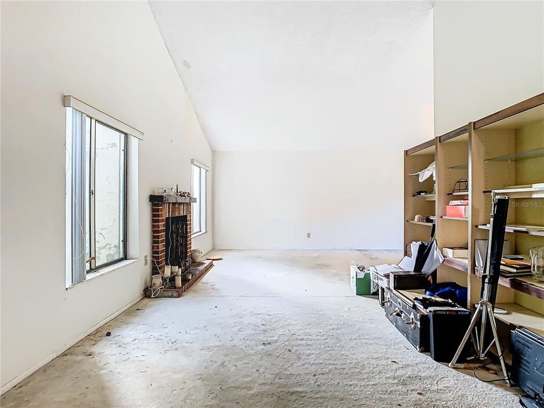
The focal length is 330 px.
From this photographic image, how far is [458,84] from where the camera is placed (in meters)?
3.42

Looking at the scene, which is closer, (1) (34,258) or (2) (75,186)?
(1) (34,258)

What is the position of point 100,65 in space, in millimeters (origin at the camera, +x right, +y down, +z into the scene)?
(-1588, -1280, 3016)

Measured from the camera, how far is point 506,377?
2.07 m

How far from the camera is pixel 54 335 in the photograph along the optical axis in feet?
7.90

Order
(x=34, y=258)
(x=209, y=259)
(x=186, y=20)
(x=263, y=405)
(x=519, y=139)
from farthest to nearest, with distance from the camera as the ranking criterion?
(x=209, y=259), (x=186, y=20), (x=519, y=139), (x=34, y=258), (x=263, y=405)

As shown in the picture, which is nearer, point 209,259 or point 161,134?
point 161,134

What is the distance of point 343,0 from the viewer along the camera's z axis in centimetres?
406

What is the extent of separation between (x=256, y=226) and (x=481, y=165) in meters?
5.80

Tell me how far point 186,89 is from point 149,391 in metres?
4.98

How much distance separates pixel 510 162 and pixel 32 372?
392 centimetres

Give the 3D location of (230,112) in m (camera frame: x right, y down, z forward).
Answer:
(-0.81, -1.80, 6.42)

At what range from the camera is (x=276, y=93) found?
5859mm

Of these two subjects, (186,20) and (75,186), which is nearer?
(75,186)

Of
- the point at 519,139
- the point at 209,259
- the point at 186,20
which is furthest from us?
the point at 209,259

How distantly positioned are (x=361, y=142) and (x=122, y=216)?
5.59 m

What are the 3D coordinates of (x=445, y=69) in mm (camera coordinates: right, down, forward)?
(1967, -1517, 3697)

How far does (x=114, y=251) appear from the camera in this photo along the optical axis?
11.8ft

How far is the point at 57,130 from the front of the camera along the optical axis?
244 centimetres

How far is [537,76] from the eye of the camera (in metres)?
2.42

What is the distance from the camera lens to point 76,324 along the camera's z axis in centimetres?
266

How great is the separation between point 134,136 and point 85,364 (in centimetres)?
240

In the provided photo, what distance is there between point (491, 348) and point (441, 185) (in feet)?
4.92
